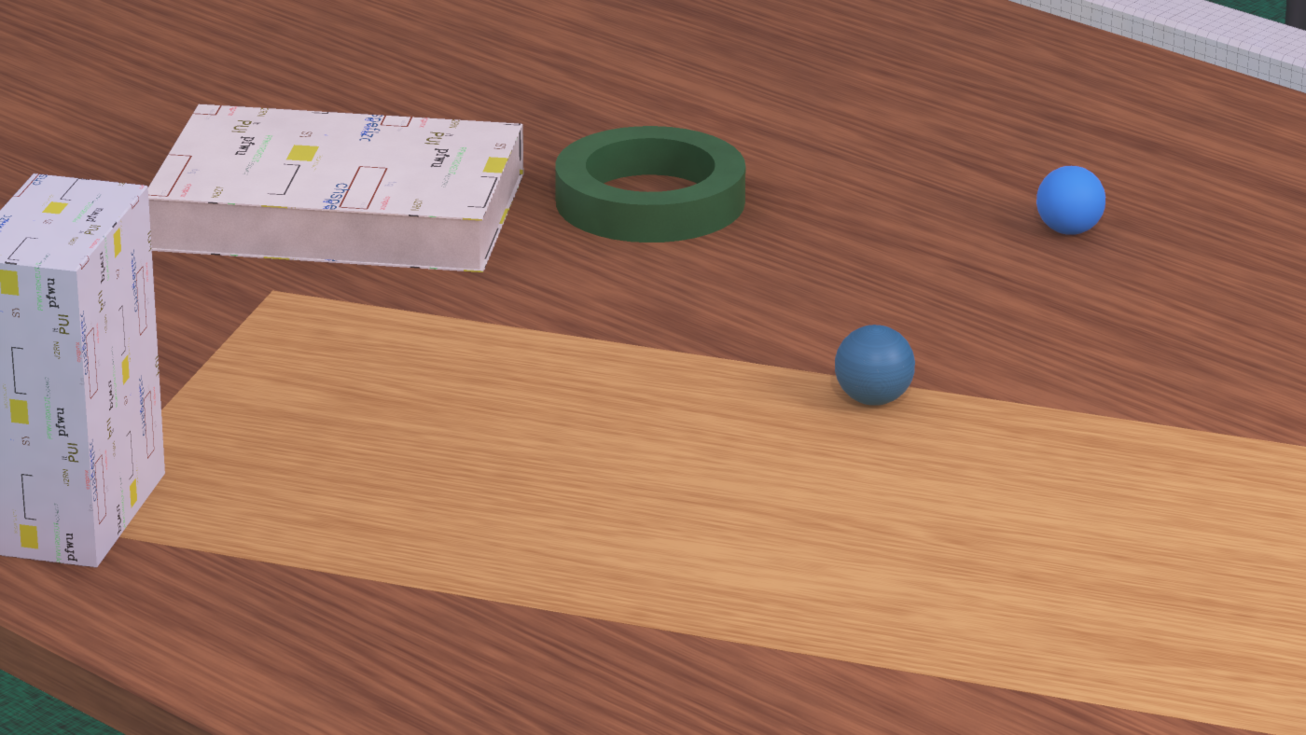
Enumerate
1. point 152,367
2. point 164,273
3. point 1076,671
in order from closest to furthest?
point 1076,671 → point 152,367 → point 164,273

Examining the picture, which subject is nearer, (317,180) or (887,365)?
(887,365)

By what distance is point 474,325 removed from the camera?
227.3 centimetres

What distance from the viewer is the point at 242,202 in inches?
92.02

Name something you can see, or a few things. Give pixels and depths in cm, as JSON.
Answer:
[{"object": "book", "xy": [337, 187], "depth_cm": 235.5}]

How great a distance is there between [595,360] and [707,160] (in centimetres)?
23.2

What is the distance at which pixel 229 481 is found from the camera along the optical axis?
2115mm

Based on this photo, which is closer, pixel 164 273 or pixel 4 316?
pixel 4 316

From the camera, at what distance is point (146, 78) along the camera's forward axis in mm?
2579

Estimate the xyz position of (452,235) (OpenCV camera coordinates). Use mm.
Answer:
(-113, -75, 2328)

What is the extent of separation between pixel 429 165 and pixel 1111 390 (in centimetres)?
43.5

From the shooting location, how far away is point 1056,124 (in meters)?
2.52

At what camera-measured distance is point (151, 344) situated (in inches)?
81.80

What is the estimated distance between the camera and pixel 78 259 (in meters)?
1.97

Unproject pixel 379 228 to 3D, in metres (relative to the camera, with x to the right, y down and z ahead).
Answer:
(-0.155, -0.079, 2.332)

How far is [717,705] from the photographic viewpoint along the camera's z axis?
75.73 inches

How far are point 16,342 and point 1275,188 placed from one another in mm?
819

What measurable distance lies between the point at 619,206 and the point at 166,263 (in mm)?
261
